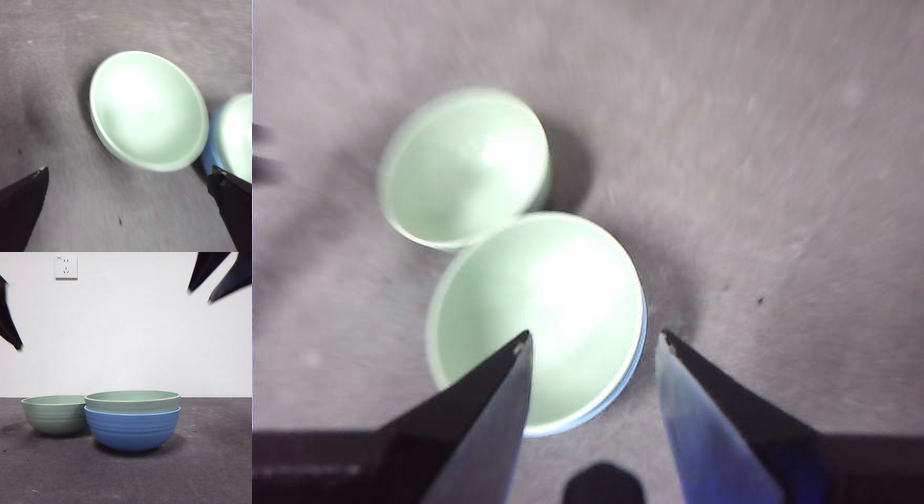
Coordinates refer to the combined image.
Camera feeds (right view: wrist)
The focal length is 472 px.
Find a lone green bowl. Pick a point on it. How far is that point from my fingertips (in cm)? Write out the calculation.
Where the fingertips would meet: at (596, 341), depth ≈ 13.4 cm
Lone green bowl: at (462, 167), depth ≈ 41.0 cm
Ahead = object depth - fingertip depth = 41.0 - 13.4 = 27.6 cm
Right of the fingertips ≈ -11.6 cm
Down from the fingertips ≈ -9.9 cm
Straight-line distance = √(ahead² + right² + down²) = √(27.6² + (-11.6)² + (-9.9)²) = 31.5 cm
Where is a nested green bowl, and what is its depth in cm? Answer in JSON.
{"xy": [534, 315], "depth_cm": 35.1}
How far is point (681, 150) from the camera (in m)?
0.383
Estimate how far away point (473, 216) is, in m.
0.401
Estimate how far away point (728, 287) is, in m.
0.331
